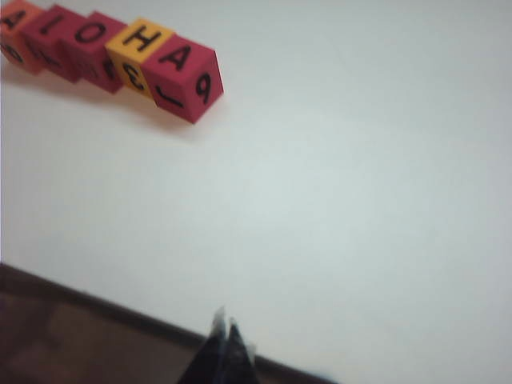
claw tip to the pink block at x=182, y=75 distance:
0.272 m
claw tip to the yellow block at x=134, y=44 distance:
0.328 m
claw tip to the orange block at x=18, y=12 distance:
0.449 m
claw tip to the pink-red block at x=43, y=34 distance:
0.394 m
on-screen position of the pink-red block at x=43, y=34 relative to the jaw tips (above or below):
above
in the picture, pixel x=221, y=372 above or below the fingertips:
below
